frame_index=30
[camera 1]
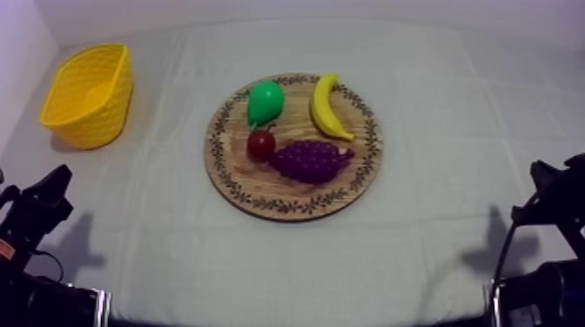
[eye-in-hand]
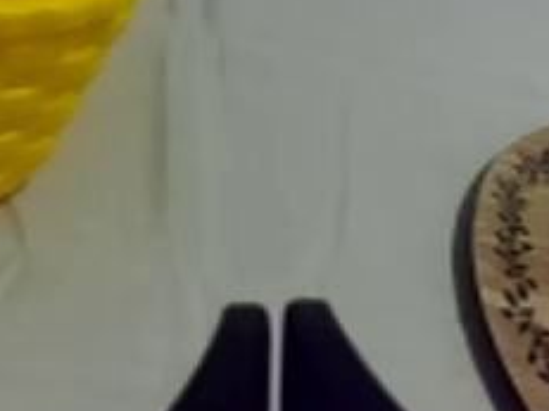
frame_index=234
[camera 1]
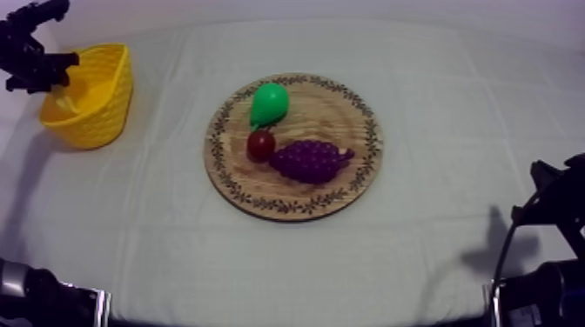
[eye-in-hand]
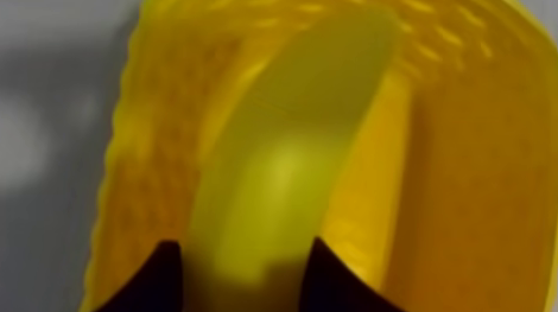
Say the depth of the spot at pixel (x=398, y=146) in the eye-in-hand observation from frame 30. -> 0.483 m from the camera.
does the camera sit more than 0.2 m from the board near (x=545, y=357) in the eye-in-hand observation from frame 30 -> Yes
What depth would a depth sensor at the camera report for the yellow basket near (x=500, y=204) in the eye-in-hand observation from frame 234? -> Somewhere near 0.200 m.
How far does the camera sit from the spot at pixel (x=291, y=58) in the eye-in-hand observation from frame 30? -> Its depth is about 0.512 m.
